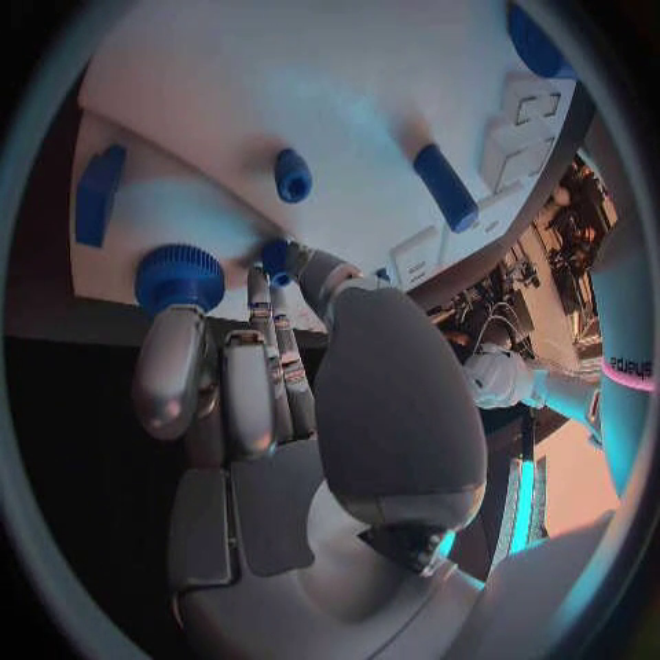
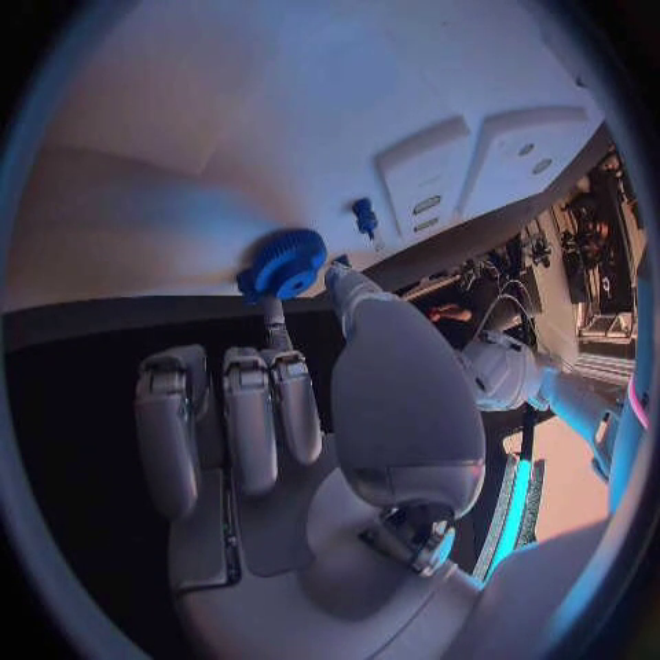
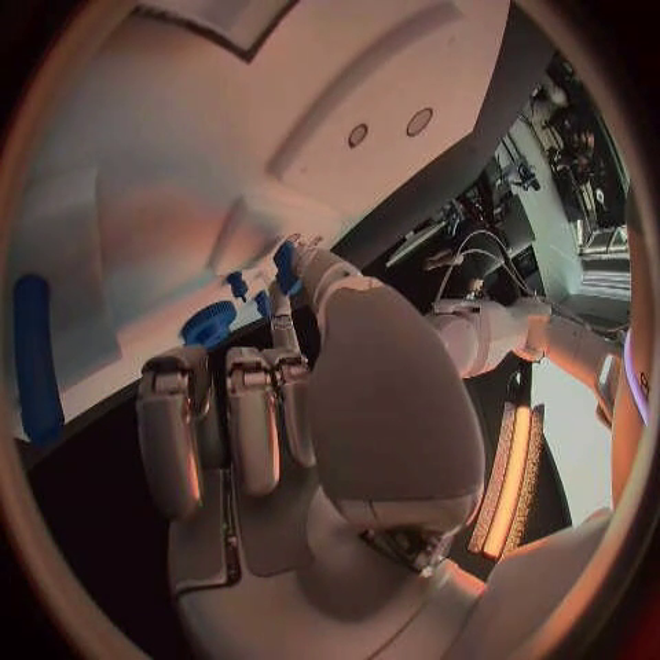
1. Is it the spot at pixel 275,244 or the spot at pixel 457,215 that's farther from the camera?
The spot at pixel 457,215.
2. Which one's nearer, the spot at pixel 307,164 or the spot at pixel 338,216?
The spot at pixel 307,164.
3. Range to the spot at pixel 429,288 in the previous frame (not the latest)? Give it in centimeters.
133.1 cm.
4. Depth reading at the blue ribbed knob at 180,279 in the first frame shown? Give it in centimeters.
8.7 cm.
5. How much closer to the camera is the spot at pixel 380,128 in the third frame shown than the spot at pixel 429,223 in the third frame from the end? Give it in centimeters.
6.5 cm.
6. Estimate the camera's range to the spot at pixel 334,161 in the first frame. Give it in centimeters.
7.0 cm.
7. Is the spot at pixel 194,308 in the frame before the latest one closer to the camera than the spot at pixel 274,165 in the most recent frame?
No.
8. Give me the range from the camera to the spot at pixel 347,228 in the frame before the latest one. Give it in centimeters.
13.8 cm.
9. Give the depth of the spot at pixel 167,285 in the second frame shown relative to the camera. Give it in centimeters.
10.8 cm.
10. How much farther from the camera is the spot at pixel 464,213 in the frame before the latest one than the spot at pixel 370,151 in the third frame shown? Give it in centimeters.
5.6 cm.
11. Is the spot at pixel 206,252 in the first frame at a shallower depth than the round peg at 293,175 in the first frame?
No.
